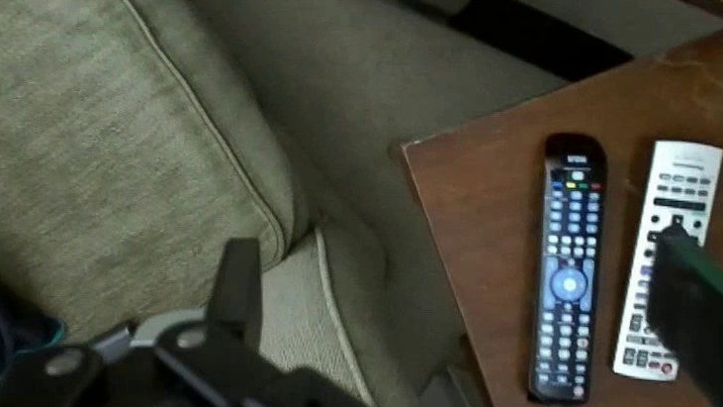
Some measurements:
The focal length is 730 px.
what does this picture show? a close view of a greenish-grey sofa next to a brown wooden table with two remotes on it, with dark gripper parts at the edges.
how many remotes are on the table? there are two remotes on the table.
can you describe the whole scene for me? a fabric sofa with piped seams takes up the left side, and a brown wooden tabletop is on the right. a black remote and a silver one lie side by side on the table. dark gripper parts poke in from the bottom and the right edge, partly covering the silver remote.
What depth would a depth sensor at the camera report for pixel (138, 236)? 740 mm.
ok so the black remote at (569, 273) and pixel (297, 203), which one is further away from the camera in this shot Pixel (297, 203).
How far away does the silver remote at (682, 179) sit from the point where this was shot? 574 mm.
